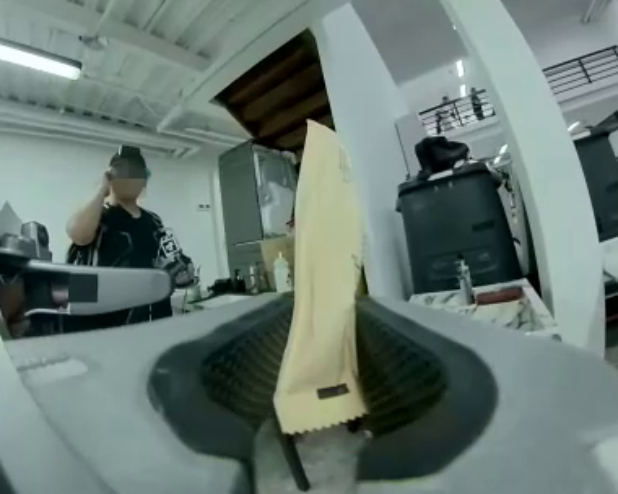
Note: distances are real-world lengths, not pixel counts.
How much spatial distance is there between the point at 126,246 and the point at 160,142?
2.27m

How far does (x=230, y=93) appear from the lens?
217.7cm

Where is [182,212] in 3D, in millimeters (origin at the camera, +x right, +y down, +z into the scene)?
(-1759, -416, 3236)

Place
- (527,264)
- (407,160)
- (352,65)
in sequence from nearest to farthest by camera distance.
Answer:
(527,264) < (352,65) < (407,160)

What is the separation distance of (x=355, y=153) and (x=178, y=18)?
1.78 metres

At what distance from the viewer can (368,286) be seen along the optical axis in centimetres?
139.2

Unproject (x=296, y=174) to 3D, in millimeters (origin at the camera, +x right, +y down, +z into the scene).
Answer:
(-121, -682, 2266)

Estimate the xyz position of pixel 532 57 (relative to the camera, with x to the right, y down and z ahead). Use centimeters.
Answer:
(88.9, -66.5, 54.4)

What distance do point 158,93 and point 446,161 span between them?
2.89m

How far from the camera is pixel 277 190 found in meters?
2.03

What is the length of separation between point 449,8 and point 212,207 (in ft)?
12.01

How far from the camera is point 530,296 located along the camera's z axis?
637 millimetres

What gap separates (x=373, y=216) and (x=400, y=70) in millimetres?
5968

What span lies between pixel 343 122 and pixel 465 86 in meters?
5.79

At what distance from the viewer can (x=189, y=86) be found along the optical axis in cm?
193.4

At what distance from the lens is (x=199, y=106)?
85.75 inches

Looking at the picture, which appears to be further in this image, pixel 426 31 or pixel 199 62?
pixel 426 31

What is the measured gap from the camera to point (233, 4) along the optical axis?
121.0 centimetres

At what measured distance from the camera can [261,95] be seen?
7.271 feet

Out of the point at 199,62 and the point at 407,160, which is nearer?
the point at 199,62

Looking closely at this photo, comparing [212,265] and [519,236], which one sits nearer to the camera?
[519,236]

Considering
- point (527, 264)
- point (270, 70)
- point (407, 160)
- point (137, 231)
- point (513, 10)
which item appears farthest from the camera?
point (513, 10)

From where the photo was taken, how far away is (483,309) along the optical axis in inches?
30.93
